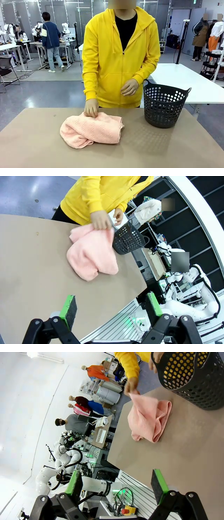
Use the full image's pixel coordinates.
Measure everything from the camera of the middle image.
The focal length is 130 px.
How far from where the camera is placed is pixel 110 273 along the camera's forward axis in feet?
2.366

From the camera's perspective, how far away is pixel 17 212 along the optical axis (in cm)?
131.9

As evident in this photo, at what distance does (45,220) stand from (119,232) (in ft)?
1.838

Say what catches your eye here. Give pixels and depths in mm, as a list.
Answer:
- towel (94, 251): 621 mm

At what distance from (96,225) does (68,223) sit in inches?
8.19

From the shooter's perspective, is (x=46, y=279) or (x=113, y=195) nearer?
(x=46, y=279)

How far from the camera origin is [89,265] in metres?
0.629

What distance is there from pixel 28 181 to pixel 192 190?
4.704m

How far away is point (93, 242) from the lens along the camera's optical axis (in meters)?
0.620

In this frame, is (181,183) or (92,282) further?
(181,183)

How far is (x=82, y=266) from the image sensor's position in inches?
23.71

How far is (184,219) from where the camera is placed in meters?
3.745

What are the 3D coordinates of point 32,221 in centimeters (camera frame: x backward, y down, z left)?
(-49.8, -19.0, 37.3)

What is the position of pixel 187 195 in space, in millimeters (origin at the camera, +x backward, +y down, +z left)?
(-3397, -2272, -2605)

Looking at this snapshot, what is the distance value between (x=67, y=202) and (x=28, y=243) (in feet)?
1.468

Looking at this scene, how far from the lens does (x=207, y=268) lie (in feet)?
11.349

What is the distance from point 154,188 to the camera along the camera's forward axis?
4.036 meters

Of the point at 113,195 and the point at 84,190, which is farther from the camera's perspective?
the point at 113,195
